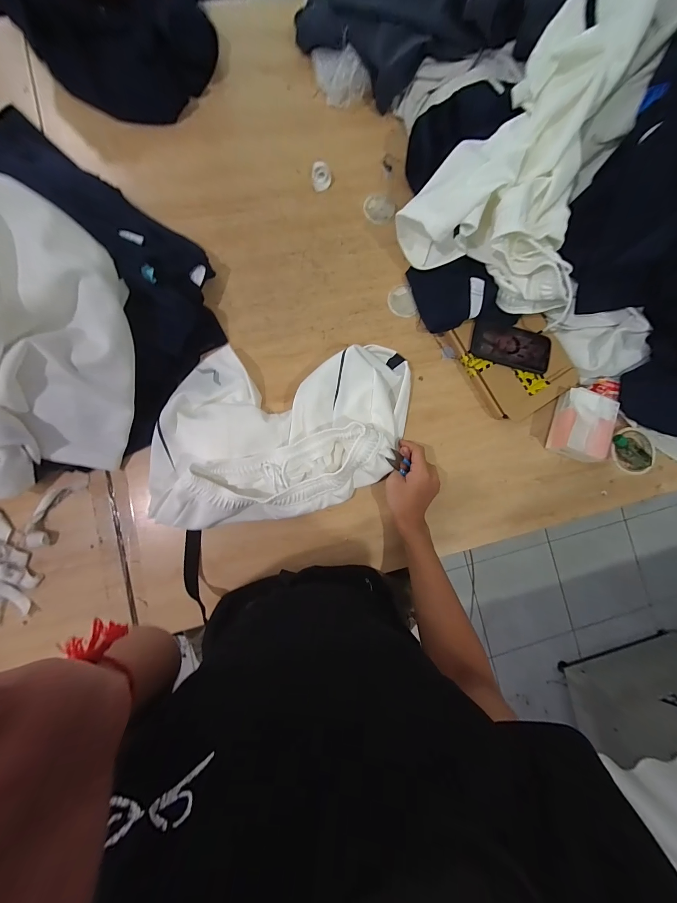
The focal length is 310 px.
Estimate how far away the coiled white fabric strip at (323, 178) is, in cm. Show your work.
Edge pixels: (318, 160), (323, 192)
Physical size across the line of sight ~ 6.4 cm
Size in the image = sqrt((323 - 318)**2 + (192 - 160)**2) = 32 px
Distance from the camera = focal length * physical size / size in the image = 310 * 6.4 / 32 = 62.0 cm
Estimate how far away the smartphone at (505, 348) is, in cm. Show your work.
Edge pixels: (471, 338), (550, 357)
Physical size across the line of sight ~ 15.5 cm
Size in the image = sqrt((550 - 471)**2 + (357 - 338)**2) = 81 px
Distance from the camera = focal length * physical size / size in the image = 310 * 15.5 / 81 = 59.3 cm
